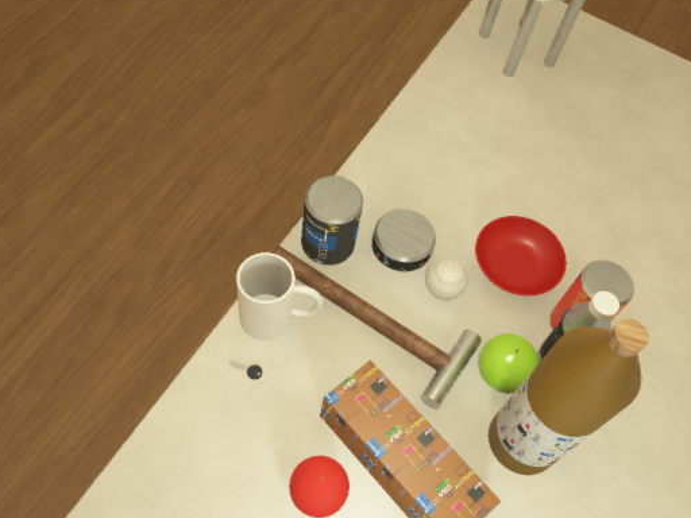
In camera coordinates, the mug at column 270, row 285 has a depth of 95 cm.
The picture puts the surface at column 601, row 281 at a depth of 89 cm.
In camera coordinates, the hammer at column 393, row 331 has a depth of 94 cm.
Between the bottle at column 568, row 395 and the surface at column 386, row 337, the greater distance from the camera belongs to the surface at column 386, row 337.
